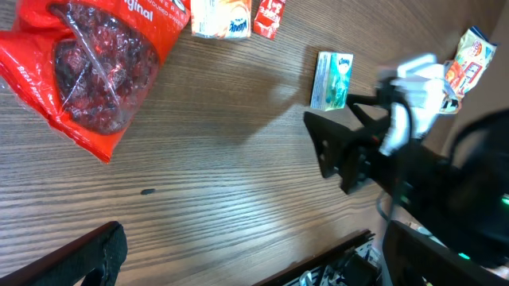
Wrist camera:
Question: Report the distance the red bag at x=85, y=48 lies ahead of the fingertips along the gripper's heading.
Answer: Looking down the gripper's axis, the fingertips are behind the red bag at x=85, y=48 by 7.5cm.

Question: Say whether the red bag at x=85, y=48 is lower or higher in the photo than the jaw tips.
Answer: In the photo, the red bag at x=85, y=48 appears higher than the jaw tips.

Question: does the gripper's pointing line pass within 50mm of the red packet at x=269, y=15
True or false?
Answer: False.

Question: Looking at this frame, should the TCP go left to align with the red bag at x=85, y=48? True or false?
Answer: True.

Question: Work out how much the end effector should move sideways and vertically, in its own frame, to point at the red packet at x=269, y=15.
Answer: Aligning the claw with the red packet at x=269, y=15 in the gripper's frame takes 1.5cm right and 7.5cm up.

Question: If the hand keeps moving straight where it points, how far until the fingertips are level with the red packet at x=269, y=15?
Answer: The red packet at x=269, y=15 lies ahead of the gripper tips, along the gripper axis, by 21.9cm.

